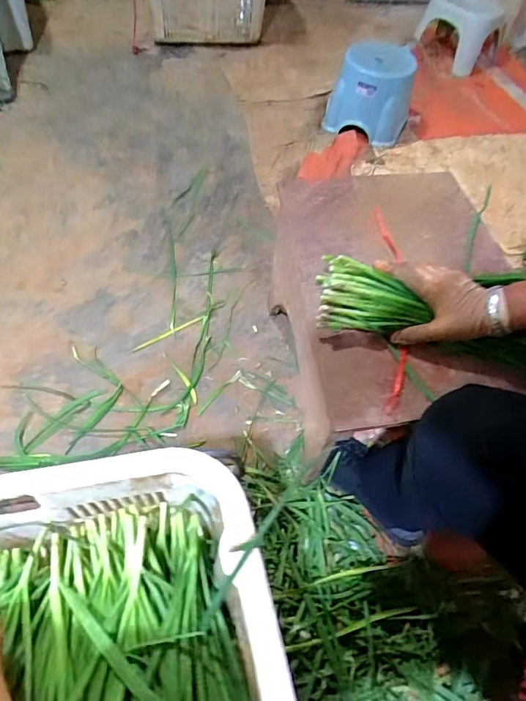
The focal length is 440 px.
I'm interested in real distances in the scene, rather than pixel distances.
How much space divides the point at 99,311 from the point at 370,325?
26.24 inches

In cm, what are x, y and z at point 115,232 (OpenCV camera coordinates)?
(-38.1, -30.6, 113.0)

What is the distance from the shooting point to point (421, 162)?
1.388m

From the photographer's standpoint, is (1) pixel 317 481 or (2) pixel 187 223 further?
(2) pixel 187 223

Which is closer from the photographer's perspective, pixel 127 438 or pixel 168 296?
pixel 127 438

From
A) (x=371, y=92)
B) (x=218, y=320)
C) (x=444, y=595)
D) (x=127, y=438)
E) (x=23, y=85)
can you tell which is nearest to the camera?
(x=444, y=595)

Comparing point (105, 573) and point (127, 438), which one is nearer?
point (105, 573)

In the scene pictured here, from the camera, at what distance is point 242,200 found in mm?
1247

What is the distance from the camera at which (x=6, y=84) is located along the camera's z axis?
1.452 m

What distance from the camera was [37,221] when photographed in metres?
1.116

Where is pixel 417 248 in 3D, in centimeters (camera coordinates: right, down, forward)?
(24.2, -15.9, 68.3)

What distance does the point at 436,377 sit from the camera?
0.540m

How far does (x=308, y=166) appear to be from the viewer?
1278mm

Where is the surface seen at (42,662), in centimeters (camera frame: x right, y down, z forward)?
(-18.8, 26.5, 37.2)

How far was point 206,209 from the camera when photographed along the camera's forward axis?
47.54 inches

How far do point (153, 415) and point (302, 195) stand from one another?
1.587 feet

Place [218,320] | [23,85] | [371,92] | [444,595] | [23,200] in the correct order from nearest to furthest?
[444,595] < [218,320] < [23,200] < [371,92] < [23,85]

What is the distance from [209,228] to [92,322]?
1.317 feet

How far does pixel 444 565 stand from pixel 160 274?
84.4 centimetres

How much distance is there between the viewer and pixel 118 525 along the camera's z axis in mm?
452

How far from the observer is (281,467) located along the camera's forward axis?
0.792 metres

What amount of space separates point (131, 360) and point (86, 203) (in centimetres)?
54.1

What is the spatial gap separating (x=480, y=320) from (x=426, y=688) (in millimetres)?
527
